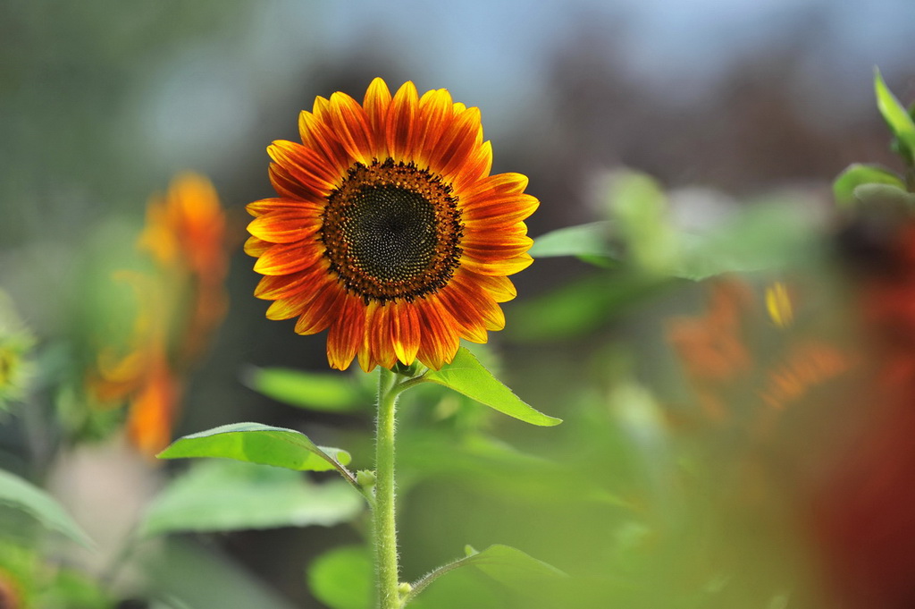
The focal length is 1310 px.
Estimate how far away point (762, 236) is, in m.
0.480
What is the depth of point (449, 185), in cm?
54.8
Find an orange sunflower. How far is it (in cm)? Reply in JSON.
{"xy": [390, 229], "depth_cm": 55.8}
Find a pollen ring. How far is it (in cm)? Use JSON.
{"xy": [391, 232], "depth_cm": 55.9}
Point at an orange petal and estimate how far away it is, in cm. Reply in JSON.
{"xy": [378, 115], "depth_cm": 54.3}
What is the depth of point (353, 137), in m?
0.542
